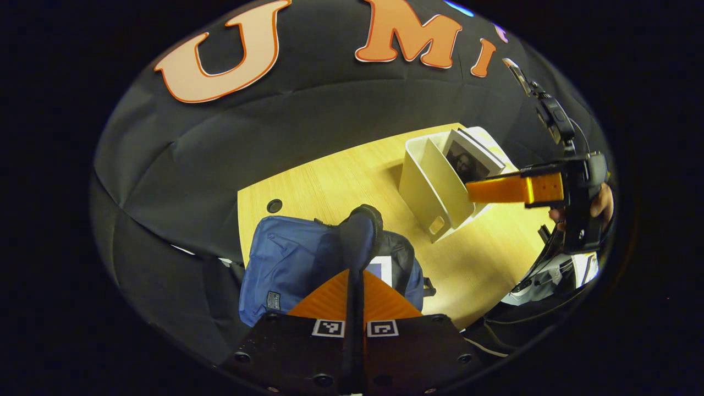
farther item, the surface at (x=369, y=139) vs the shelved book near (x=469, y=159) = The surface at (x=369, y=139).
lens-to-open blue schoolbag near (x=286, y=261) distance = 34.5cm.
farther one between the surface at (x=359, y=261) and the surface at (x=368, y=185) = The surface at (x=368, y=185).
distance from camera to the surface at (x=203, y=174) = 41.8cm.
the surface at (x=460, y=263) observed depth = 39.5cm.
